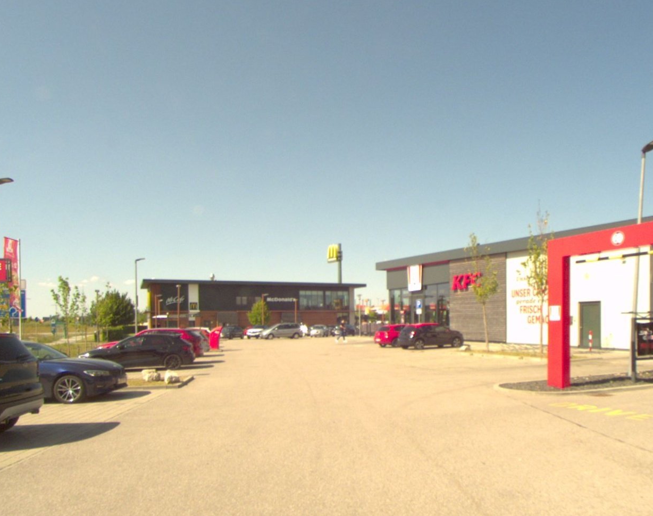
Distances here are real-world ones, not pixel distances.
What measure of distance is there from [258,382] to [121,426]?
6.24 meters

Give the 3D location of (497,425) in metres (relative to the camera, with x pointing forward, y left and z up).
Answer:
(7.39, -2.75, -2.69)

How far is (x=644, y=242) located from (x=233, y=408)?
856cm

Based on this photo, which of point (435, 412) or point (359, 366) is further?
point (359, 366)

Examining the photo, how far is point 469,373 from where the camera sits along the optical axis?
599 inches

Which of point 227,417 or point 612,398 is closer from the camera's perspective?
point 227,417

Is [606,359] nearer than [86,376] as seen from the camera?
No

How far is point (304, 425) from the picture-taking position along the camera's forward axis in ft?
26.4

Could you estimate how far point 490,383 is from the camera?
12.6 meters

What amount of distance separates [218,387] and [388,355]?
12.3 meters

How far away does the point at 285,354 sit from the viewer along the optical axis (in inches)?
1055

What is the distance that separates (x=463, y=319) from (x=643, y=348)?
20.7m

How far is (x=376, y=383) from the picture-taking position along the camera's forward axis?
1342 centimetres

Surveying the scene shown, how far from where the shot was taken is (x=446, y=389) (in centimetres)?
1164

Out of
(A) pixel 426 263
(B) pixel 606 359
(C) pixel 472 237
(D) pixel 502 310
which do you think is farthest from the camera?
(A) pixel 426 263

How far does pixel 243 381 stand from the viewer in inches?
586

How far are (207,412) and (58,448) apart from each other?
10.1 ft

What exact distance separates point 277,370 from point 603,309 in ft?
50.9

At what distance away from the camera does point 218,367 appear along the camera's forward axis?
19858 millimetres

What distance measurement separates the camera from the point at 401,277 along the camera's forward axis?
3931cm

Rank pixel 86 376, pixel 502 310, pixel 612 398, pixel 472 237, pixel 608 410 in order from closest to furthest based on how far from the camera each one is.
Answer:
pixel 608 410 < pixel 612 398 < pixel 86 376 < pixel 472 237 < pixel 502 310

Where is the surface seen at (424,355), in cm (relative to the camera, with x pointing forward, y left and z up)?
(2341, -488, -486)

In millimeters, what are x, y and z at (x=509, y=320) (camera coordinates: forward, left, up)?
(27766, -10767, -3706)
